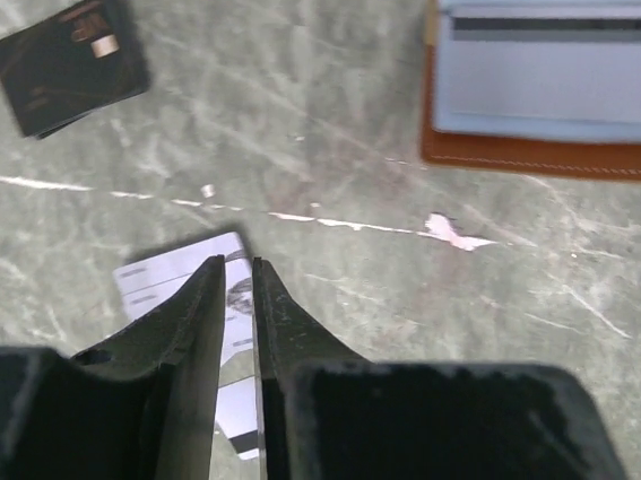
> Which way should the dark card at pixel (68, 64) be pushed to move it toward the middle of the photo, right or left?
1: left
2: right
2: right
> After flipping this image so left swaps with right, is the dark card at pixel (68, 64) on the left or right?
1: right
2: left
1: right
